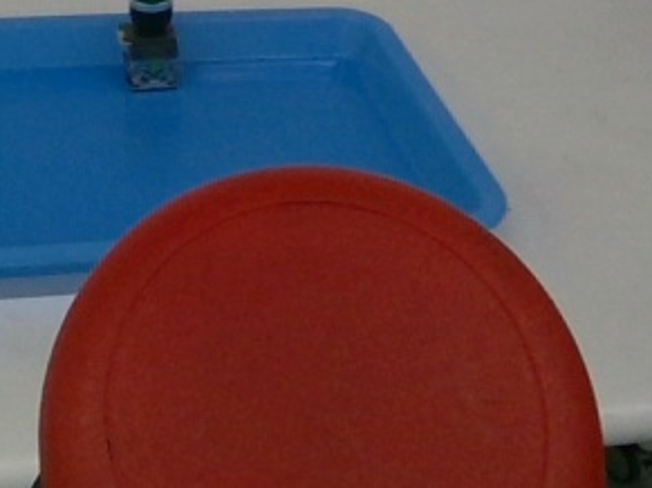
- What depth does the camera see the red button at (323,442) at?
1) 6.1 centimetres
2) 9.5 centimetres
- 1) 6.1 centimetres
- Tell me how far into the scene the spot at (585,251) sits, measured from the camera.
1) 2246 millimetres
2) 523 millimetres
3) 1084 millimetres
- 2) 523 millimetres
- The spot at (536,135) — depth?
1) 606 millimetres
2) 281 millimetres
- 1) 606 millimetres
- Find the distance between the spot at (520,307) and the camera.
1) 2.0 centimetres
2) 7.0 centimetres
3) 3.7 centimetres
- 2) 7.0 centimetres
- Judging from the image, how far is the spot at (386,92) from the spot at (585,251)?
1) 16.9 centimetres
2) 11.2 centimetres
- 1) 16.9 centimetres
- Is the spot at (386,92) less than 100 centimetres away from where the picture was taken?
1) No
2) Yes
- 2) Yes
